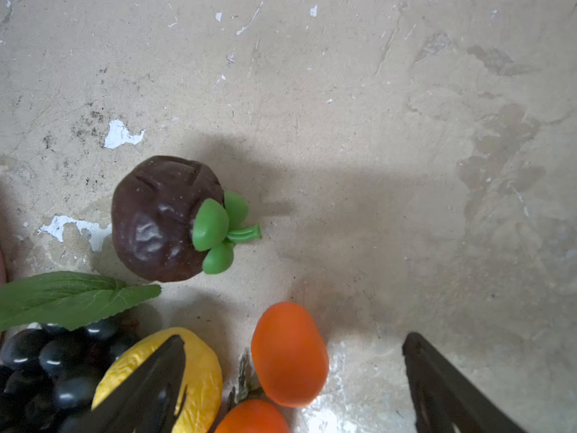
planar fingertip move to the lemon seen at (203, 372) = Left 4cm, down 4cm
